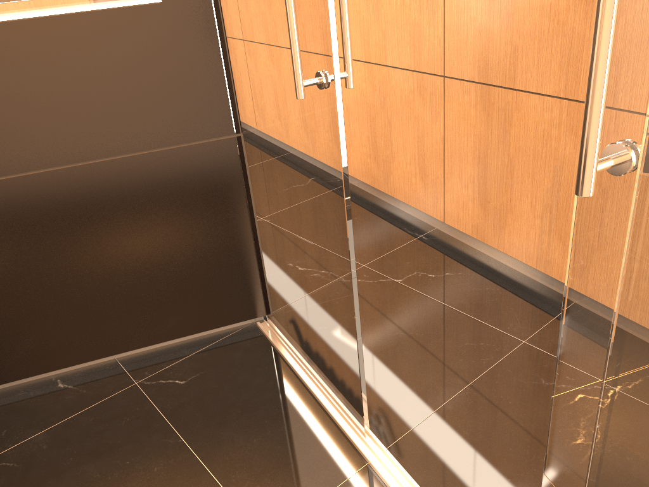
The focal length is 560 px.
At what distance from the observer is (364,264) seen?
3.12 m

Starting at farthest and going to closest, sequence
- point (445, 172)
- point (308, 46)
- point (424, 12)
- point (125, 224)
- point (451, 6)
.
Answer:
point (445, 172)
point (424, 12)
point (451, 6)
point (125, 224)
point (308, 46)

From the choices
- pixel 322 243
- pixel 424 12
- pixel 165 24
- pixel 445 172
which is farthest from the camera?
pixel 445 172

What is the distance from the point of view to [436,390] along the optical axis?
2.19m

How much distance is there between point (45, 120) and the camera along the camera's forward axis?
2.03 metres

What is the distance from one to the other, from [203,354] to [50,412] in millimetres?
650

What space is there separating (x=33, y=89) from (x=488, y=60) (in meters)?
1.90

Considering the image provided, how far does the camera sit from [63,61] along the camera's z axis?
6.48ft

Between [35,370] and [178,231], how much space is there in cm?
87

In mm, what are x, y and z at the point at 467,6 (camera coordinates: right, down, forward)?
(660, -1096, 2595)

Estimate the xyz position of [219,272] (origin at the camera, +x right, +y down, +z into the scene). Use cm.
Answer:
(-47, 13, 250)

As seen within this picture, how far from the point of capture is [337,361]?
2.00 metres

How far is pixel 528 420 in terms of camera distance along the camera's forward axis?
6.59 ft

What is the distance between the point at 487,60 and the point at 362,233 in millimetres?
1287

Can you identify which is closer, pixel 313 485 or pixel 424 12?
pixel 313 485

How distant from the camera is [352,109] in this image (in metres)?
3.80

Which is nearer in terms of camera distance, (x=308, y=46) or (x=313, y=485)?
(x=308, y=46)

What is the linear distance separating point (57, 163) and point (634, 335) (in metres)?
1.99

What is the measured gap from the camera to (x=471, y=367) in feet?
7.50

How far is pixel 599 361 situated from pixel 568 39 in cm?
167

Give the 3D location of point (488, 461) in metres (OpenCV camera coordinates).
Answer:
(0.55, 0.72, 1.87)

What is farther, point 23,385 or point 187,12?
point 23,385

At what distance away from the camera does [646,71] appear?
71cm
